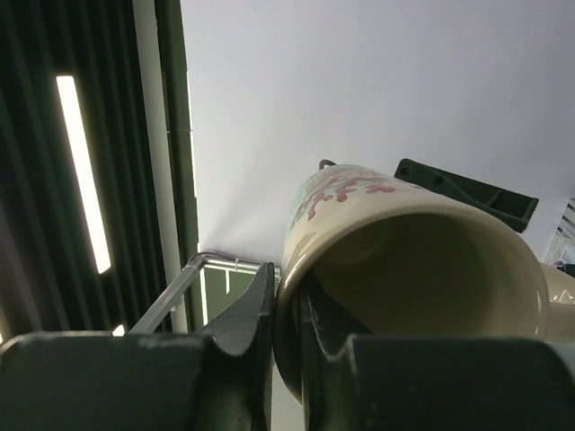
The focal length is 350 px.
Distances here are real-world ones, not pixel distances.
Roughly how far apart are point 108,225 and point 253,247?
1.69 metres

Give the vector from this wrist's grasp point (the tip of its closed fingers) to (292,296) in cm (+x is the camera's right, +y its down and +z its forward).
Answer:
(0.2, 0.6, -3.6)

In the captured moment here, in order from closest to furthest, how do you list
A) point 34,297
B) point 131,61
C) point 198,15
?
point 198,15 → point 34,297 → point 131,61

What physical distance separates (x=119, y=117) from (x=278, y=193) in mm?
1709

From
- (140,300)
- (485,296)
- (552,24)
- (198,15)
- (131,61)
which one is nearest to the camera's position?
(485,296)

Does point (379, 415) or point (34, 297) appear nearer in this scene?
point (379, 415)

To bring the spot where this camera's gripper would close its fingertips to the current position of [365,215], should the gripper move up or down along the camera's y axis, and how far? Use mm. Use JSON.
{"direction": "up", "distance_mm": 21}

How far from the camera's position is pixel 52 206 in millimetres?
1955

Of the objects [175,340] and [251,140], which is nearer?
[175,340]

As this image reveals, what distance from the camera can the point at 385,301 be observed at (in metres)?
0.19

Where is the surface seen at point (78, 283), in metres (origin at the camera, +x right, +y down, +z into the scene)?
(-1.317, 0.396, 2.162)

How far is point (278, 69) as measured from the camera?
0.79 metres

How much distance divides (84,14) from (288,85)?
1.71 meters

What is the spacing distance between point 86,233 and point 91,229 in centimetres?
4.3

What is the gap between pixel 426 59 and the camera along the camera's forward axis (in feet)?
2.40

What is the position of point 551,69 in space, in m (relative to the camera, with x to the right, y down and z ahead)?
(0.521, -0.300, 0.696)

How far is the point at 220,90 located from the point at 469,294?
806 mm

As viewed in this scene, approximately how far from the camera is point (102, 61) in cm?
203.3

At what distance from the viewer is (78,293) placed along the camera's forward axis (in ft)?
7.13

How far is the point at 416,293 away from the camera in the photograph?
0.18m

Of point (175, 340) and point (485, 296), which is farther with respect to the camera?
point (485, 296)

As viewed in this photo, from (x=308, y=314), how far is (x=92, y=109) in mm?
2355

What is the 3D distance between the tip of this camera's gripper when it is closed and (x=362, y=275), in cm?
7.7

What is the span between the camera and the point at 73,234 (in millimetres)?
2158

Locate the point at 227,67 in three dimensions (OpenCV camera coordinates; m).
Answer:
(-0.147, -0.352, 0.814)

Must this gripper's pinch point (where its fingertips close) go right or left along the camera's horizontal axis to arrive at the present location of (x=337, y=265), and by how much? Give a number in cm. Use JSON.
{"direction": "right", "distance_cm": 3.1}

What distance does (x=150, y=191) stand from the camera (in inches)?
102.64
